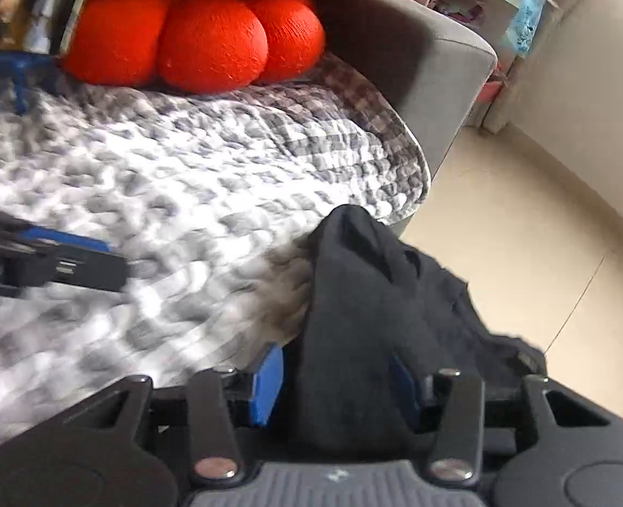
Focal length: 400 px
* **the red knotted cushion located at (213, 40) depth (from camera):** 337 millimetres
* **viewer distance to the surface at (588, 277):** 1142 millimetres
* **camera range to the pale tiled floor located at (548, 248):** 1182 millimetres
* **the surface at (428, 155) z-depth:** 563 millimetres
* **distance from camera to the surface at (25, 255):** 124 millimetres
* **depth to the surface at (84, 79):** 327 millimetres
